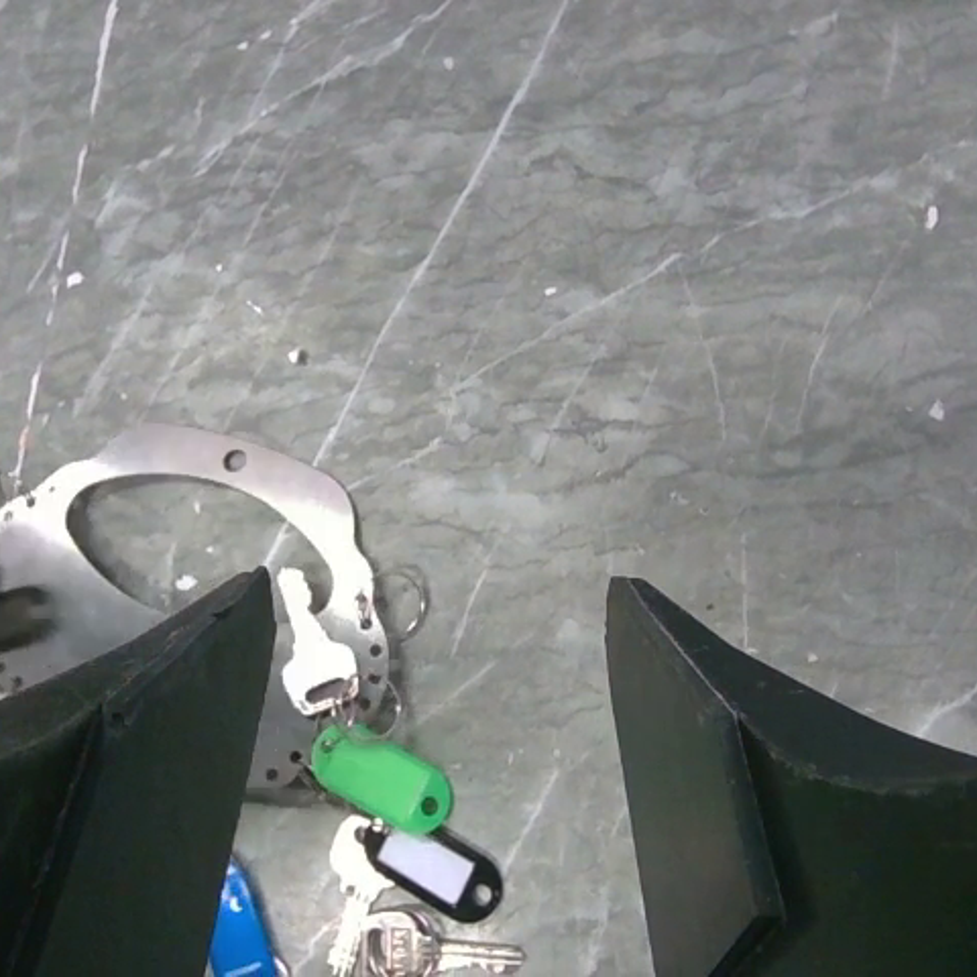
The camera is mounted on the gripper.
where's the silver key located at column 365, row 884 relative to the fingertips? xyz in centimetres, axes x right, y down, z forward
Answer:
-3.0, 11.4, 14.2
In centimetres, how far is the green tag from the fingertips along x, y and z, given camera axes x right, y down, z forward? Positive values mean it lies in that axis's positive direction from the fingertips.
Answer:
-2.7, 7.3, 13.2
